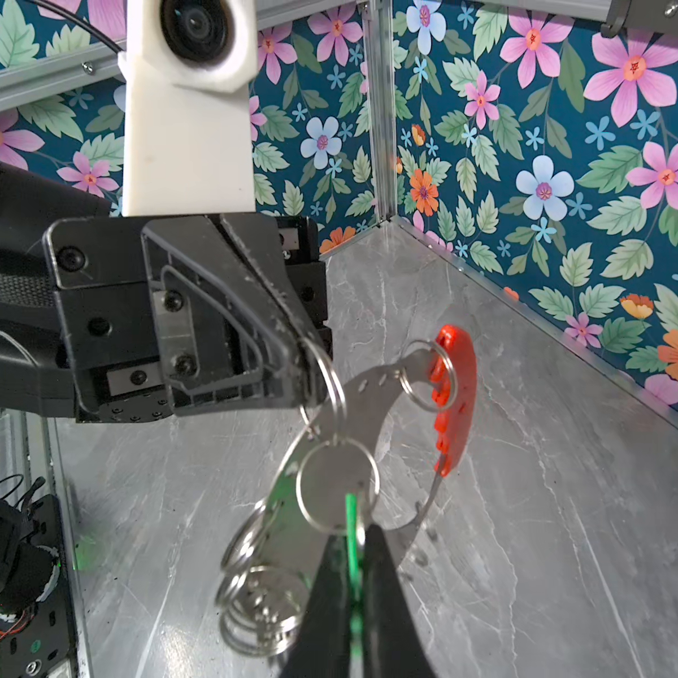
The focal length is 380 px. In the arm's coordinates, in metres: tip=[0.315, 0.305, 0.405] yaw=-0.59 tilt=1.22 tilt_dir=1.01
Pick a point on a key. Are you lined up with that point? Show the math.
Key: pixel (350, 510)
Going straight down, the gripper lands at: (391, 668)
Offset right in the image ≈ 0.001 m
Offset up in the image ≈ 0.004 m
Image right, in the arm's axes = (cos(yaw), sin(yaw)) = (cos(-0.59), sin(-0.59)) = (0.831, -0.556)
Image up, in the arm's axes = (-sin(yaw), cos(yaw)) = (0.556, 0.831)
Move = offset right × image right + offset up × image up = 0.001 × (0.831, -0.556) + 0.004 × (0.556, 0.831) = (0.003, 0.003) m
New position = tip + move = (0.315, 0.305) + (0.003, 0.003) = (0.318, 0.308) m
Length of the move = √(0.003² + 0.003²) = 0.004 m
Lined up (within 0.02 m)? 0.004 < 0.02, so yes
